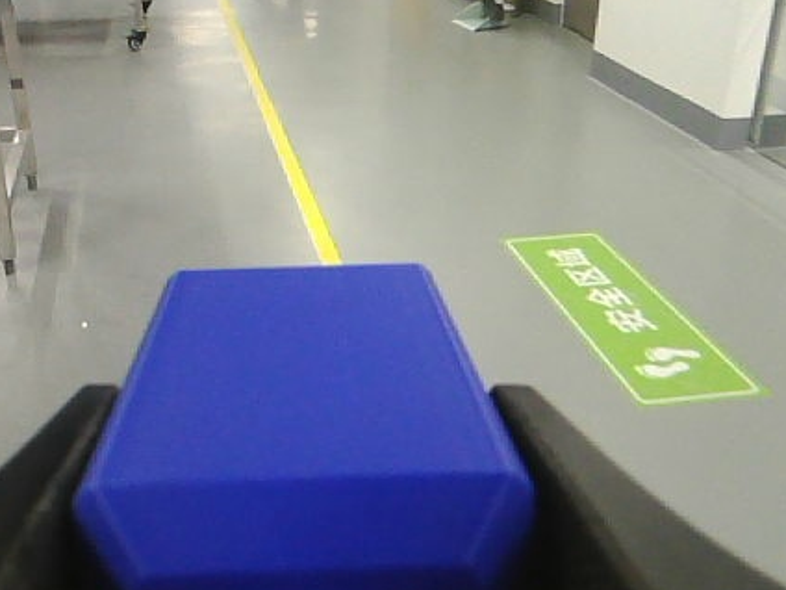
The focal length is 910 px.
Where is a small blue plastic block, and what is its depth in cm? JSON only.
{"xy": [303, 500], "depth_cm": 8.8}
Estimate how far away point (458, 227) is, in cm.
253.3
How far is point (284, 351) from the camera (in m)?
0.112
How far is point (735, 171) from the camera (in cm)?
292.2
